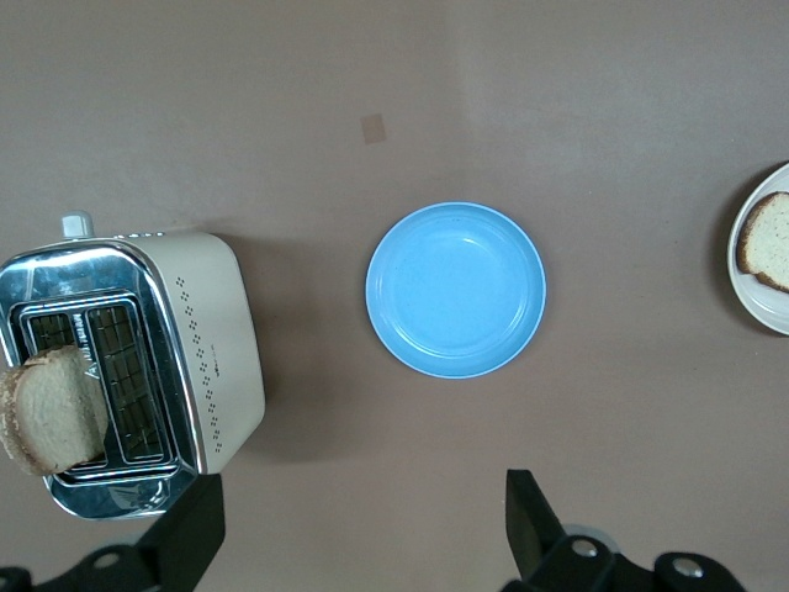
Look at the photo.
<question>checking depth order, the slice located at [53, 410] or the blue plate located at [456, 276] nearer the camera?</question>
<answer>slice</answer>
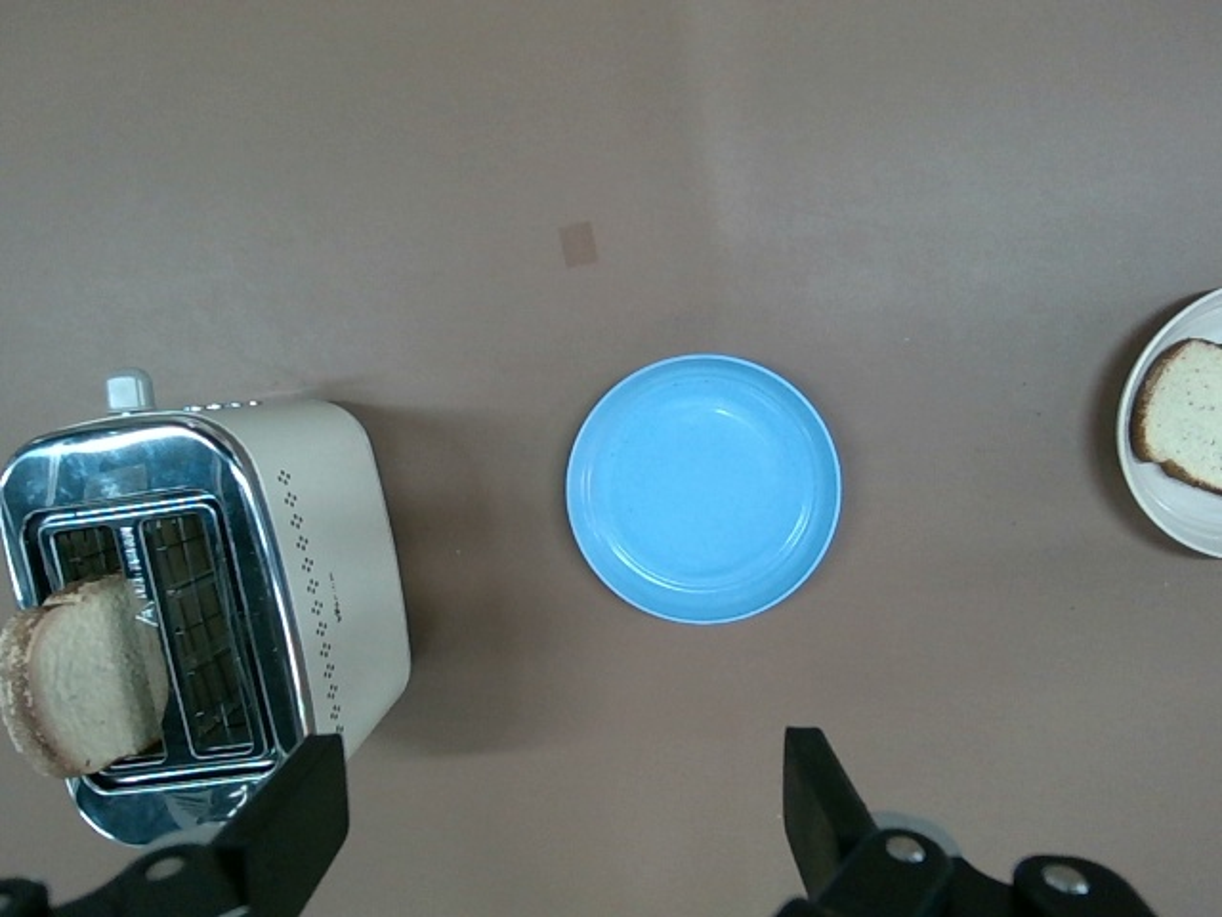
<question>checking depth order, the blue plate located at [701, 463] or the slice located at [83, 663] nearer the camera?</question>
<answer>slice</answer>
